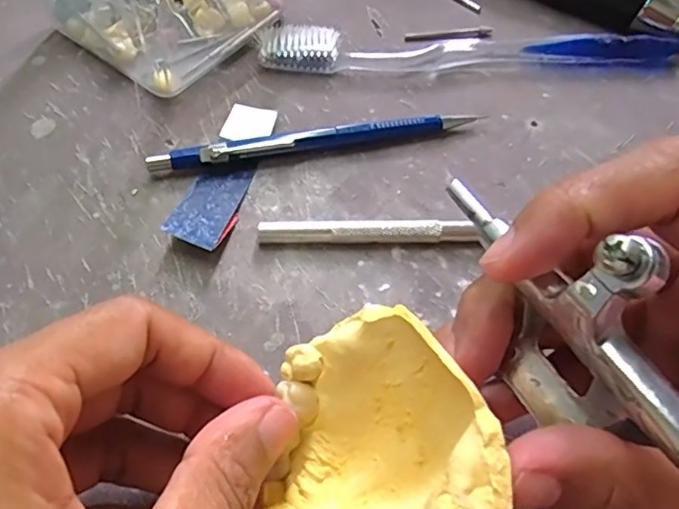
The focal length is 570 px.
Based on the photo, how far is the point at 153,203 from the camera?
21.5cm

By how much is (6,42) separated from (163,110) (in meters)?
0.091

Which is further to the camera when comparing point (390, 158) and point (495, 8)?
point (495, 8)

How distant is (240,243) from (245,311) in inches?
1.10

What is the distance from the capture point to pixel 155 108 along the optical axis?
0.241 meters

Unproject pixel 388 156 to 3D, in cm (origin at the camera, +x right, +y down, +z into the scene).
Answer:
(1.9, -4.0, 23.7)

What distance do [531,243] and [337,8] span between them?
0.677 feet

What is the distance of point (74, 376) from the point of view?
109 mm

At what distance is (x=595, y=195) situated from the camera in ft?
0.408

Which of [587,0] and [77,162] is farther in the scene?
[587,0]

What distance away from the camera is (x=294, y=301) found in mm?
199

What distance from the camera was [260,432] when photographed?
13.4cm

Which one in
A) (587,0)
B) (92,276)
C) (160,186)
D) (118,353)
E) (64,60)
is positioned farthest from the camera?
(587,0)

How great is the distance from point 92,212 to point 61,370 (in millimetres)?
117

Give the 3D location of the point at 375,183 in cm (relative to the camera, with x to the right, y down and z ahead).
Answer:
(1.4, -2.9, 23.0)

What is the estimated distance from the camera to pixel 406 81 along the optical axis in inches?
10.29

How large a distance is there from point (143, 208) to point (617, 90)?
216 mm

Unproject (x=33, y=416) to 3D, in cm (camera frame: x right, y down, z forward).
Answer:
(-5.5, 2.9, 9.6)

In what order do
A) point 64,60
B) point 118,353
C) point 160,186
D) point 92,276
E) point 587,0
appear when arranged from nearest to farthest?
point 118,353 < point 92,276 < point 160,186 < point 64,60 < point 587,0

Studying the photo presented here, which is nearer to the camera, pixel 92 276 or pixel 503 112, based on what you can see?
pixel 92 276

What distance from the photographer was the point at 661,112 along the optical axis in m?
0.267

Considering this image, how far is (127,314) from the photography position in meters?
0.125
